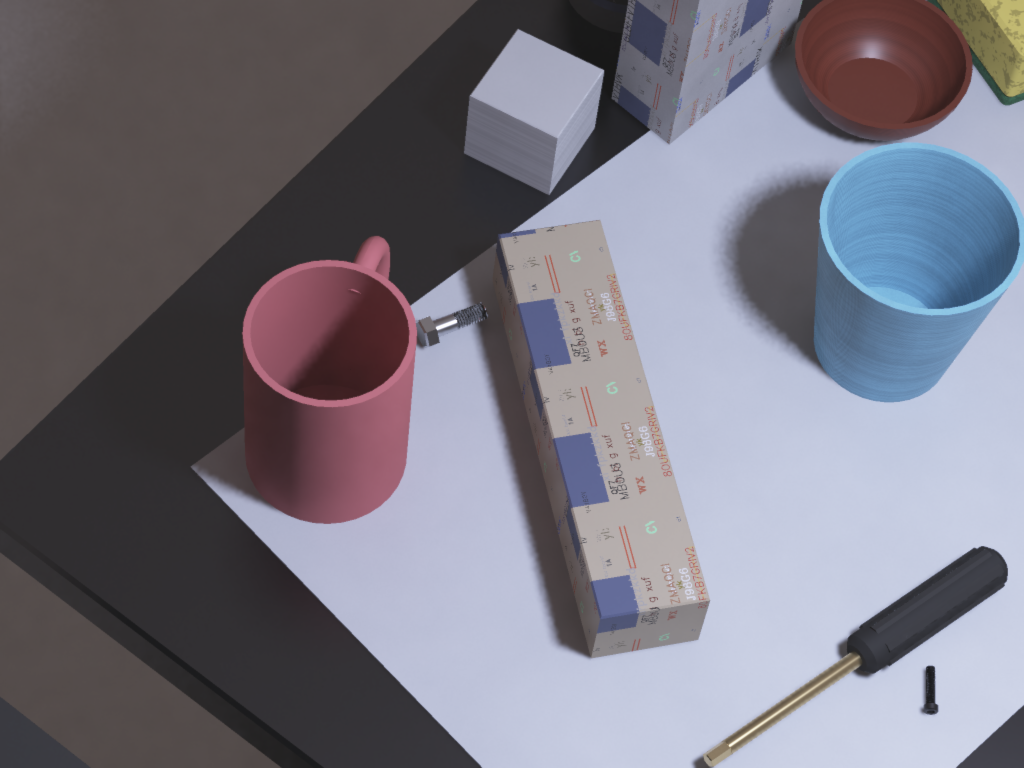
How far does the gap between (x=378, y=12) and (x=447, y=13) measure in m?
0.058

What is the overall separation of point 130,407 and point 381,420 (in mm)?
138

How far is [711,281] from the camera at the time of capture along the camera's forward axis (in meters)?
1.219

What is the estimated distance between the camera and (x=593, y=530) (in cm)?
110.5

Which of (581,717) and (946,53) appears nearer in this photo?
(581,717)

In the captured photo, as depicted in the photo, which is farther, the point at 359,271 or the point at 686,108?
the point at 686,108

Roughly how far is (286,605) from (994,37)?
433 mm

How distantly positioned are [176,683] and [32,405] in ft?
3.170

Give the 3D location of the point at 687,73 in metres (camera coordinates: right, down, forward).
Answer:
(0.079, -0.139, 1.214)

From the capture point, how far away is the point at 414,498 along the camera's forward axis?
1.150 metres

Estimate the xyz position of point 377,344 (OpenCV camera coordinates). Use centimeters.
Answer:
(-5.6, -1.6, 113.1)

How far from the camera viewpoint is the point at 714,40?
1212mm

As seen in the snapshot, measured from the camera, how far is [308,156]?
219.7 centimetres

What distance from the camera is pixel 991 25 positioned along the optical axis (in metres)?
1.265

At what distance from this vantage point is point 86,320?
2.100 meters

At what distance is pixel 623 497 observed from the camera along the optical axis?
1.115 metres

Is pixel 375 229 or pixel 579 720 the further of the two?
pixel 375 229

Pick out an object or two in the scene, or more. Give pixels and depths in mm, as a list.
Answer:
- bowl [882, 66]: 1286 mm
- bolt [930, 692]: 1116 mm
